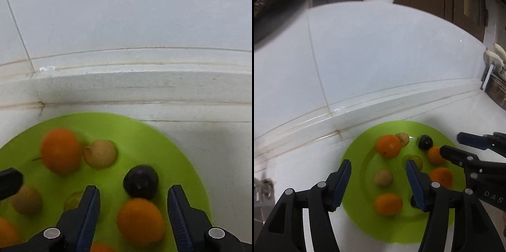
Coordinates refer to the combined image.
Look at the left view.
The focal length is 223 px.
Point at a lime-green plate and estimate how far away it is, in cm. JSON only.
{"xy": [185, 172], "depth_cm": 17.0}
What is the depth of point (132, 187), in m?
0.161
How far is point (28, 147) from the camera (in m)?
0.207
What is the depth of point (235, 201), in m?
0.167
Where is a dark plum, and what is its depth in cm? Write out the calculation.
Position in the image: (140, 182)
Edge pixels: (123, 179), (159, 183)
Size in the image = √((159 - 123)² + (183 - 179)²) = 36 px
Real size ≈ 2.7 cm
Distance from the camera = focal length × real size / size in the image = 223 × 2.7 / 36 = 16.7 cm
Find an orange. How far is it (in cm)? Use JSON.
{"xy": [141, 221], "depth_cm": 13.6}
